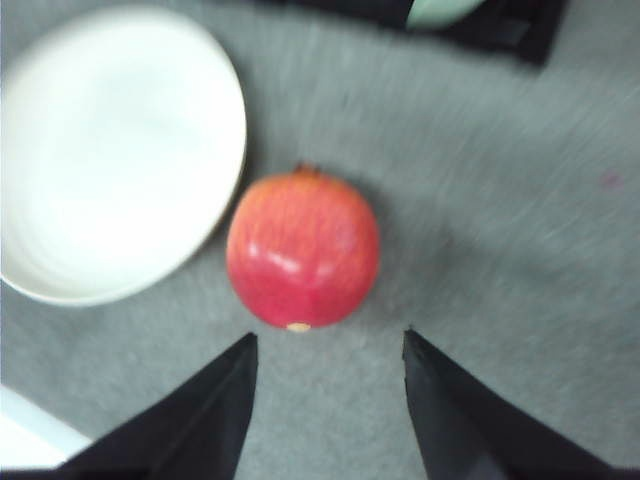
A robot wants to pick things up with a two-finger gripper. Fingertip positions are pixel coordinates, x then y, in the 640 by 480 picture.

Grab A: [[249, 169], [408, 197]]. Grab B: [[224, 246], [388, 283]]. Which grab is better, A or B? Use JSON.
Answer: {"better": "B", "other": "slips"}

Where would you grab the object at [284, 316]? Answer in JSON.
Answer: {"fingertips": [[249, 326], [360, 182]]}

